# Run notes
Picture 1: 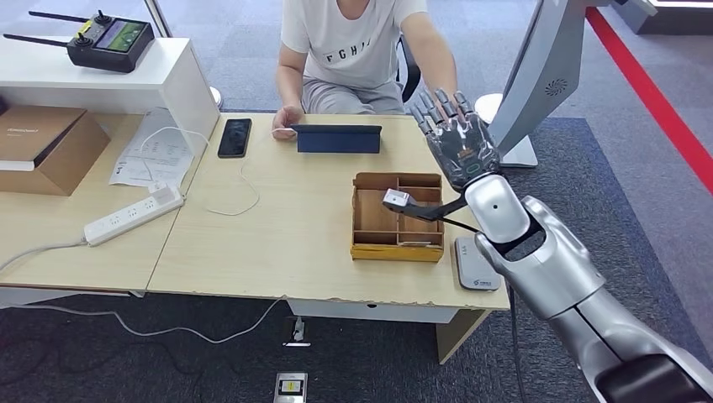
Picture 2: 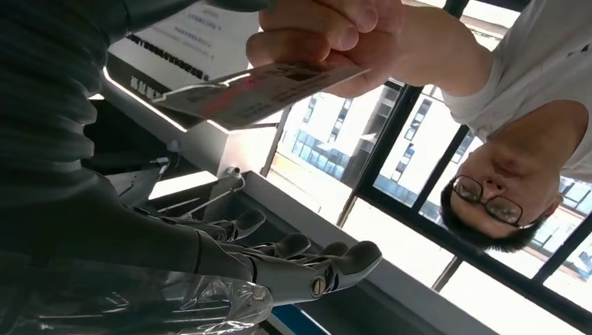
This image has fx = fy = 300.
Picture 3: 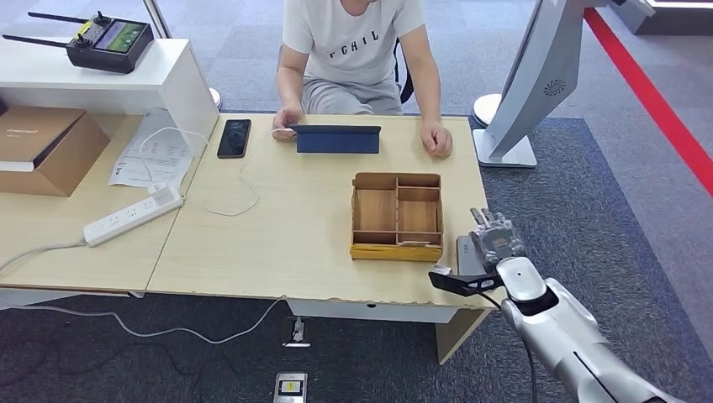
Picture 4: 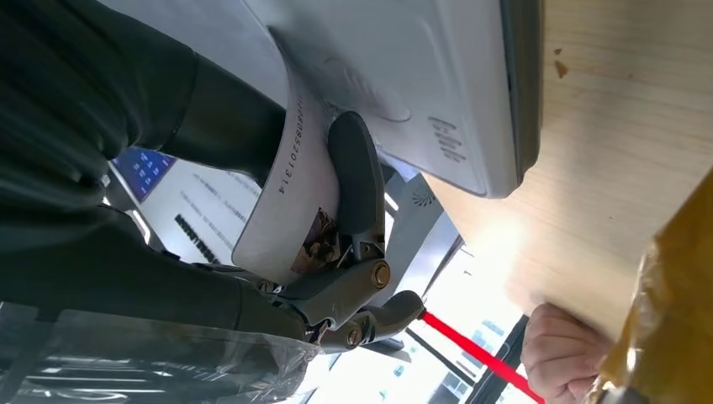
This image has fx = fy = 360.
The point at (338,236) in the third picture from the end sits 13 feet from the camera.
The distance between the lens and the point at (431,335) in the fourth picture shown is 12 feet.
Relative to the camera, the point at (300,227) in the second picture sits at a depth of 14 feet.
